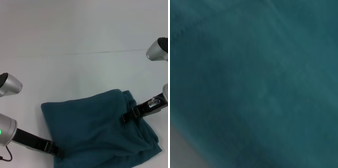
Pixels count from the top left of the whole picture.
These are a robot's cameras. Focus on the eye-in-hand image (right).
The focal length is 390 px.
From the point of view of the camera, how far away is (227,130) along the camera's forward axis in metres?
0.16

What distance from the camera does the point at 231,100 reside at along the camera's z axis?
6.21 inches

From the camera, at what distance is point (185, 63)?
155 millimetres

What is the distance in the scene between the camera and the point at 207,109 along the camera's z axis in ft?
0.51
